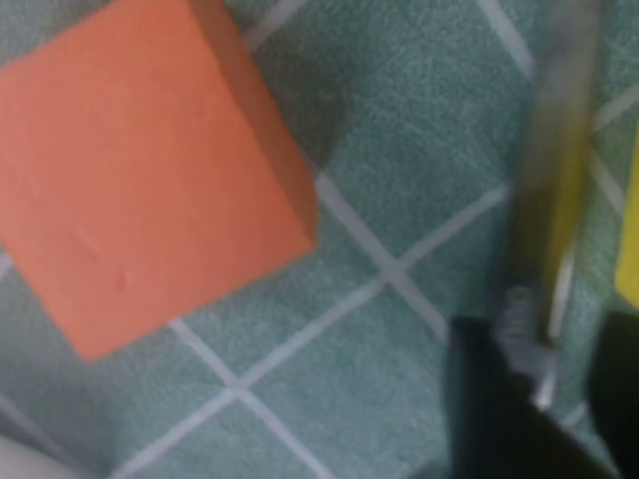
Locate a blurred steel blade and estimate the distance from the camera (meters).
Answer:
[544, 230], 0.126 meters

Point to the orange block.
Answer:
(151,170)

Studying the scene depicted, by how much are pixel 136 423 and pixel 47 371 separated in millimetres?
24

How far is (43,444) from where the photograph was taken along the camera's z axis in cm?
14.6

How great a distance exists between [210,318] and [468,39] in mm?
81

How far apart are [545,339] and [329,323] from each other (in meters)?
0.047

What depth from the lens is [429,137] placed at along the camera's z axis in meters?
0.126

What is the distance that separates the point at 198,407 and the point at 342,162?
0.223 ft

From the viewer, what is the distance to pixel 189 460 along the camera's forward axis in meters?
0.148

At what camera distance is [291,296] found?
0.446ft

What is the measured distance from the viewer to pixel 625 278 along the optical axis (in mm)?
135

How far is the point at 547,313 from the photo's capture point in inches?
5.12

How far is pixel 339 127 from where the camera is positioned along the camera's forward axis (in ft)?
0.412

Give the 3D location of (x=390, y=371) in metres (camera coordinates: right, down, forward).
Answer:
(0.019, 0.030, 0.141)

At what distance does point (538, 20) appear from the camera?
0.119 metres

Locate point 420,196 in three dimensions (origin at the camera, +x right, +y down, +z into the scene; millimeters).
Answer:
(24, -11, 130)
